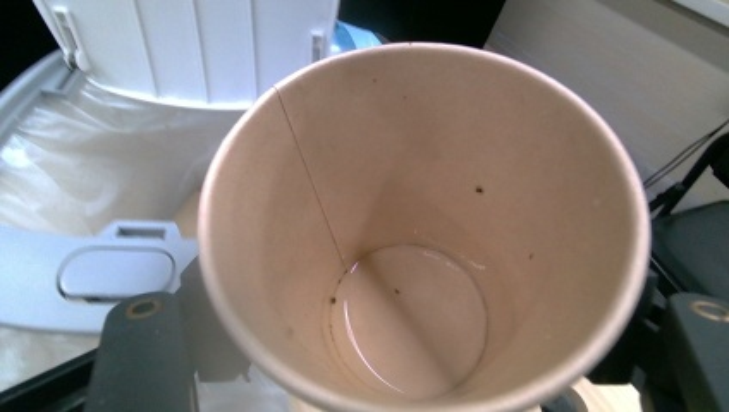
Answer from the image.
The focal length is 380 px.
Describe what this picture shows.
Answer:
A paper cup with a few dark specks inside is seen from above between dark gripper fingers, with a lined white bin and its open lid behind it.
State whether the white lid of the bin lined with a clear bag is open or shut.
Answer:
Open
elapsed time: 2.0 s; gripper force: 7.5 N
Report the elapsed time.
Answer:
The elapsed time is 2.0 s.
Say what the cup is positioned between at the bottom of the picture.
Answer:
Two dark gripper fingers
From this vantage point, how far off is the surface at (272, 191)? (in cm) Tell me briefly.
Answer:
The estimated depth of the surface at (272, 191) from the camera is 9.7 centimeters.
